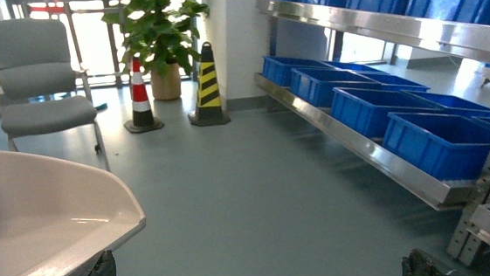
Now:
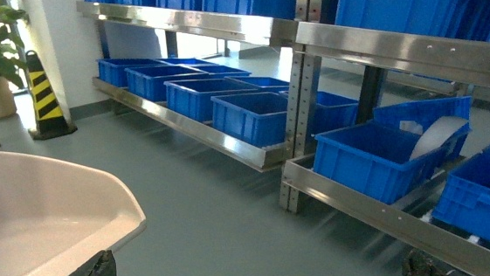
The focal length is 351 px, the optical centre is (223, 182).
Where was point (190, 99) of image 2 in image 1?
[361, 110]
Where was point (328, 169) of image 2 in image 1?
out of view
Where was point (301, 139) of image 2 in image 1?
out of view
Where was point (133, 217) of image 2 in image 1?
moved
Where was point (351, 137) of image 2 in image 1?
out of view
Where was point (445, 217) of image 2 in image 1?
out of view
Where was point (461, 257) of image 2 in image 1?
out of view
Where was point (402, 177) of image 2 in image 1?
out of view
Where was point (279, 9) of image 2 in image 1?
out of view
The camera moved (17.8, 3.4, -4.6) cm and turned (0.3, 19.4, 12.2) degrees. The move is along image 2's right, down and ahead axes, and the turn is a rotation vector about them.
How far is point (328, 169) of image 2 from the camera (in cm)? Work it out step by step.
Match in image 1: out of view, so can't triangulate
Estimated depth ≈ 125.2 cm
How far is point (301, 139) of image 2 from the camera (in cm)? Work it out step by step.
Match in image 1: out of view, so can't triangulate
Estimated depth ≈ 157.3 cm
